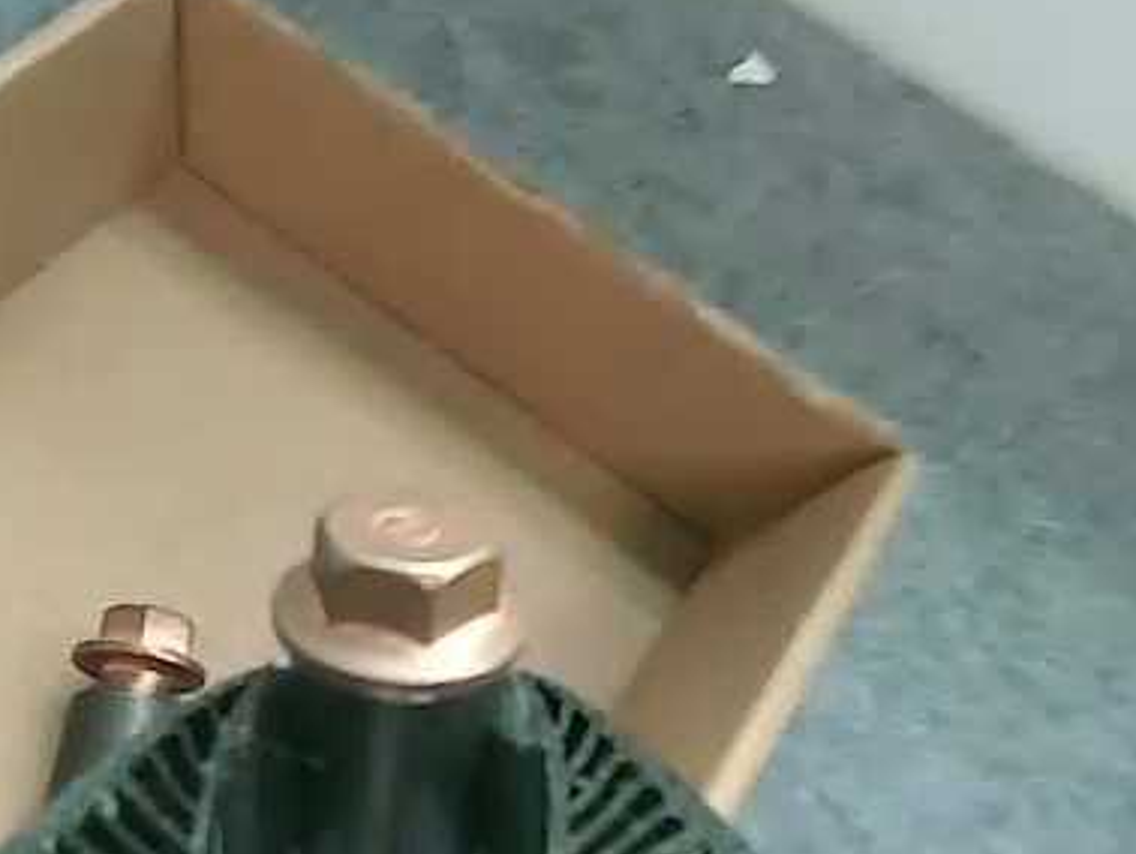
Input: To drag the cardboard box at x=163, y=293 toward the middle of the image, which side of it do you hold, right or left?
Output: Right.
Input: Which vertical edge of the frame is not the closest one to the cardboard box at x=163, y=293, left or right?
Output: Right.
